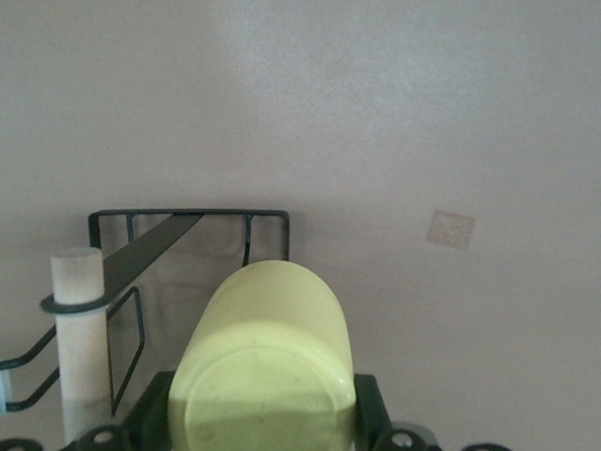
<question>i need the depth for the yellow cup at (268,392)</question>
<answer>13.6 centimeters</answer>
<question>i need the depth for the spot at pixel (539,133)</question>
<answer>29.6 centimeters</answer>
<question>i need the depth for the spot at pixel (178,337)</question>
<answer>31.4 centimeters</answer>
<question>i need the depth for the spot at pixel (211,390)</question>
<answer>13.6 centimeters</answer>
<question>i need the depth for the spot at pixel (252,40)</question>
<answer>28.1 centimeters</answer>
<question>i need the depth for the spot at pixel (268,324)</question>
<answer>14.1 centimeters</answer>
